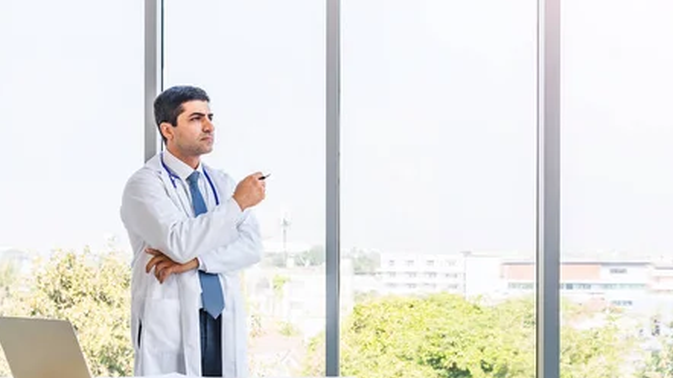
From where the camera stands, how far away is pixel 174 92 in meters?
3.93

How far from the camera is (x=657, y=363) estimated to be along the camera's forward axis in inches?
171

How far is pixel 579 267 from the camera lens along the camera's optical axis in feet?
14.2

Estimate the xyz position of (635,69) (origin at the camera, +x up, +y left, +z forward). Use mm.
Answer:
(421, -1054, 4365)

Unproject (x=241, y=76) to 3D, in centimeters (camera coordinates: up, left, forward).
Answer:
(40, 34, 439)

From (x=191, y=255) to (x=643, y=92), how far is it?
1.74m

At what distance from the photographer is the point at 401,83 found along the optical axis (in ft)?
14.3

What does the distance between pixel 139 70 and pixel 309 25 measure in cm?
63

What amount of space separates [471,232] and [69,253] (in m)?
1.43

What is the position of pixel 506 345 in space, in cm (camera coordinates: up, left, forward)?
(-55, -60, 436)

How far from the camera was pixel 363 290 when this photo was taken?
434 centimetres

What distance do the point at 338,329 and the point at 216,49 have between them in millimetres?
1084

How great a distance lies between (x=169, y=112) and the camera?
3920 millimetres

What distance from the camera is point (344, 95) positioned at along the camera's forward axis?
4368mm

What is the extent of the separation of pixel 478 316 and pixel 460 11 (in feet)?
3.55

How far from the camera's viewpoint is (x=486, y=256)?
4352 mm

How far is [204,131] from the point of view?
390 centimetres

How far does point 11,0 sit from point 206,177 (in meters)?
1.12
